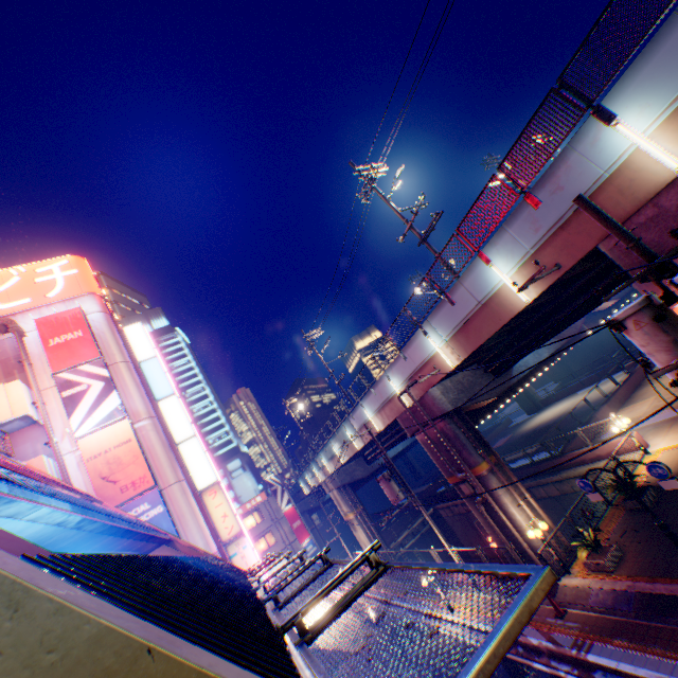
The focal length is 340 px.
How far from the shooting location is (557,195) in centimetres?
995

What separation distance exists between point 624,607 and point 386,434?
20.0 m

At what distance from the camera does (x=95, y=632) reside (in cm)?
111

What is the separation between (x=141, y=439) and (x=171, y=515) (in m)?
4.89

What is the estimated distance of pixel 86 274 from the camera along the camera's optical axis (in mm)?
25516

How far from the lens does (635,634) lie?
990cm

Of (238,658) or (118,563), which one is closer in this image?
(238,658)

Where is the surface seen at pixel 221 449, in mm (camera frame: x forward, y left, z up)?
(71125, 24560, -23227)

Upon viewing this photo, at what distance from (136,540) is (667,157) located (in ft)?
59.9

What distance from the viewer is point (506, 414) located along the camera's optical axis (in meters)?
65.6

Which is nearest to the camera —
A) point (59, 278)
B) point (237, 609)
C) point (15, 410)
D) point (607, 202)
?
point (237, 609)

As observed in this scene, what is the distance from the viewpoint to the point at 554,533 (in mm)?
15500

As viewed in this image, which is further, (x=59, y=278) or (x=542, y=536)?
(x=59, y=278)

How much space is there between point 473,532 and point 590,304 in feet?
97.6

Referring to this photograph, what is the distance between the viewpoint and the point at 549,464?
78.9 feet

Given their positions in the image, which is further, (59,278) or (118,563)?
(59,278)

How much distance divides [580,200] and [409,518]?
38.0 metres

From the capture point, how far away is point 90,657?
108 centimetres

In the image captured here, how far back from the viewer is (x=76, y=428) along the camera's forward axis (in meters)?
19.3

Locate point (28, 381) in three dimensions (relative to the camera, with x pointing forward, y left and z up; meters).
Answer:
(20.72, 19.00, -2.62)

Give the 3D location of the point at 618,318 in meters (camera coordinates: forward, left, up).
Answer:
(6.36, -5.24, 0.39)

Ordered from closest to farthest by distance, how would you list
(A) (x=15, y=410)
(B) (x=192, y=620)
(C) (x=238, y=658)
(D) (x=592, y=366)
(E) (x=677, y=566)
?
(C) (x=238, y=658) < (B) (x=192, y=620) < (E) (x=677, y=566) < (A) (x=15, y=410) < (D) (x=592, y=366)

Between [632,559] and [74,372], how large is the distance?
2877 cm
